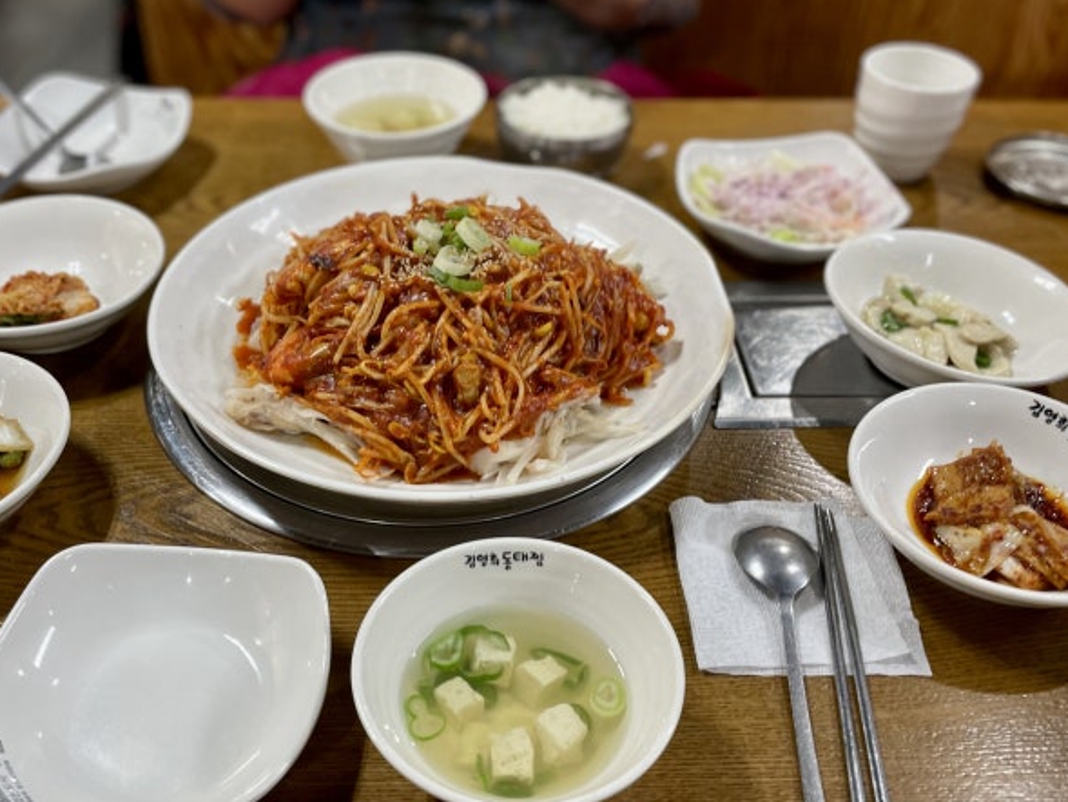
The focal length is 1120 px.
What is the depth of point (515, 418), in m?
0.523
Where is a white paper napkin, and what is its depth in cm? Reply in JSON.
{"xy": [755, 614], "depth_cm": 47.5}
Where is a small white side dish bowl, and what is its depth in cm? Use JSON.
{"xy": [142, 692], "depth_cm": 44.0}
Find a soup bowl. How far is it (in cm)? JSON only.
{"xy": [530, 617], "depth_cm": 45.0}
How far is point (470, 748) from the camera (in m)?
0.414
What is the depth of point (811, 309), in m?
0.647
